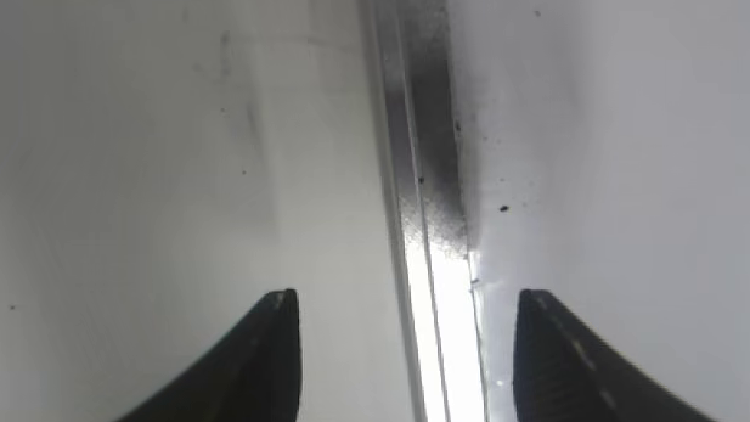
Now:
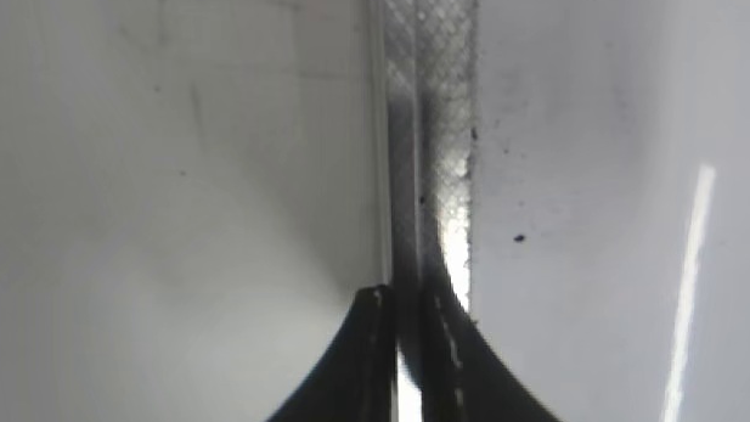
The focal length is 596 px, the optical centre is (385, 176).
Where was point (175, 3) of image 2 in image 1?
[234, 41]
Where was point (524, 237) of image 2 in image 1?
[508, 207]
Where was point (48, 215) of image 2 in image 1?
[144, 204]
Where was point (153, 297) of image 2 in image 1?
[221, 268]
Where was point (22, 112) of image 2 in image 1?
[127, 127]
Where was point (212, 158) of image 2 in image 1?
[263, 156]
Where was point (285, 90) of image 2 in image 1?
[315, 101]
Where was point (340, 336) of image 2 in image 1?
on the gripper
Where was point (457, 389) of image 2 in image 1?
on the gripper
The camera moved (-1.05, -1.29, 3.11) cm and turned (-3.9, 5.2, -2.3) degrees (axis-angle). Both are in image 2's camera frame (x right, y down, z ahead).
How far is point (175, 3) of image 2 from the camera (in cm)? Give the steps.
In image 1: (234, 41)
Lens distortion: small
Corrected for the turn = (234, 41) rotated by (3.9, -5.2, 2.3) degrees = (178, -14)
Parallax in y = -14 − 3 = -17 px
Pixels from centre = -14 − 176 = -190 px
Depth = (focal length × move down − pixels from centre × move ahead) ÷ parallax = (596 × (-1.29) − (-190) × 3.11) ÷ (-17) = (-768.84 − (-590.9)) ÷ (-17) = -177.94 ÷ (-17) = 10.5 cm
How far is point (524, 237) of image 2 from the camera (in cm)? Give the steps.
In image 1: (508, 207)
Lens distortion: small
Corrected for the turn = (508, 207) rotated by (3.9, -5.2, 2.3) degrees = (452, 170)
Parallax in x = 452 − 524 = -72 px
Pixels from centre = 452 − 385 = 67 px
Depth = (focal length × move right − pixels from centre × move ahead) ÷ parallax = (596 × (-1.05) − 67 × 3.11) ÷ (-72) = (-625.8 − 208.37) ÷ (-72) = -834.17 ÷ (-72) = 11.6 cm
